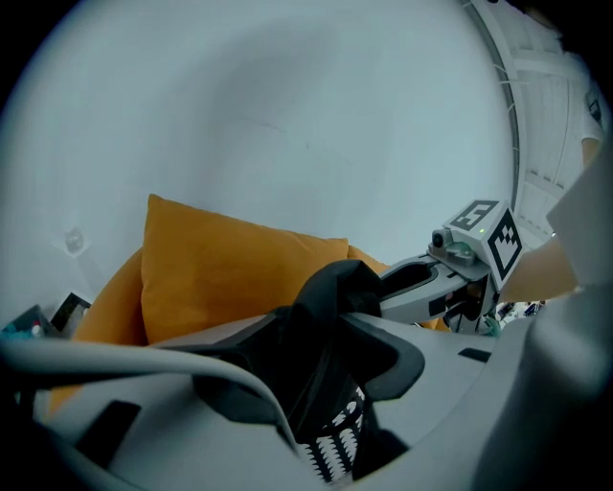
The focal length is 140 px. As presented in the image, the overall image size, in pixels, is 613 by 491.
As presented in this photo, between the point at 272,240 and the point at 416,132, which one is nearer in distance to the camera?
the point at 272,240

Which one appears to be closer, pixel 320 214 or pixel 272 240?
pixel 272 240

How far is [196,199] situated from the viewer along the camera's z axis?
0.326m

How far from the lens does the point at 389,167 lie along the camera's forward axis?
1.370 ft

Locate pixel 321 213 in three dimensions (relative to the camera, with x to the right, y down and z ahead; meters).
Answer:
(0.043, -0.096, 0.431)

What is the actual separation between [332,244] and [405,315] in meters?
0.293

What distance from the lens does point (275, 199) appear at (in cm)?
38.4

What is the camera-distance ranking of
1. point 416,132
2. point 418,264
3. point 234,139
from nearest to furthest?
1. point 418,264
2. point 234,139
3. point 416,132

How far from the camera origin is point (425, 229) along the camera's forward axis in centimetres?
61.1

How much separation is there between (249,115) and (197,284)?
39.2cm

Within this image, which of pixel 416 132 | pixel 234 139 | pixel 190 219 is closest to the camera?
pixel 190 219

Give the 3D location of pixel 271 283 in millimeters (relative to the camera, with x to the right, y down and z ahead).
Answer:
(-72, 78, 282)

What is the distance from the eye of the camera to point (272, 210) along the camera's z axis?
0.395 metres

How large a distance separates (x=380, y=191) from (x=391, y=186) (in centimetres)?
5.2

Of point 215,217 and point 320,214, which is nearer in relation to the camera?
point 215,217

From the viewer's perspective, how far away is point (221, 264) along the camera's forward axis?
9.55 inches

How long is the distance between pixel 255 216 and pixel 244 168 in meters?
0.132

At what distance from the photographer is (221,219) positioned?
264 millimetres

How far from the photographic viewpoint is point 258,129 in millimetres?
292

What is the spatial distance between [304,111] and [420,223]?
0.664 meters

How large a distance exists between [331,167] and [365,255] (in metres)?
0.300

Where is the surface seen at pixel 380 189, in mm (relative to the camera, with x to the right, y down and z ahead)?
(251, -190, 447)

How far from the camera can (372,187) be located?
0.435 m
